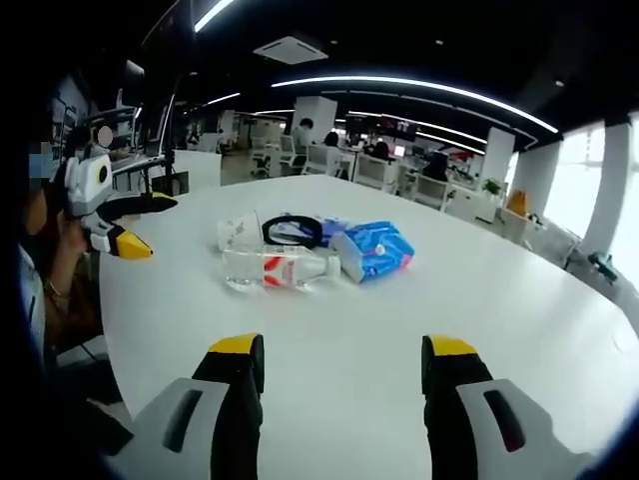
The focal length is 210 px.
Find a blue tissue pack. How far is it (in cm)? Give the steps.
Location: (373, 250)
Edges: (363, 224), (384, 275)
Span in the image = sqrt((384 - 363)**2 + (275 - 224)**2) = 55 px
Actual span ~ 9.9 cm
Depth = focal length * actual span / span in the image = 210 * 9.9 / 55 = 37.8 cm
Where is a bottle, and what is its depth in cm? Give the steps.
Location: (272, 265)
Edges: (281, 246), (281, 286)
Span in the image = 286 - 246 = 40 px
Actual span ~ 6.0 cm
Depth = focal length * actual span / span in the image = 210 * 6.0 / 40 = 31.5 cm
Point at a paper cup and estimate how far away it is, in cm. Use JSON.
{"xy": [241, 232], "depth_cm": 35.2}
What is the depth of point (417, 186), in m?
2.691
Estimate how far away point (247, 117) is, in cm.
468.4
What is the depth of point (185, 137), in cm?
405.3
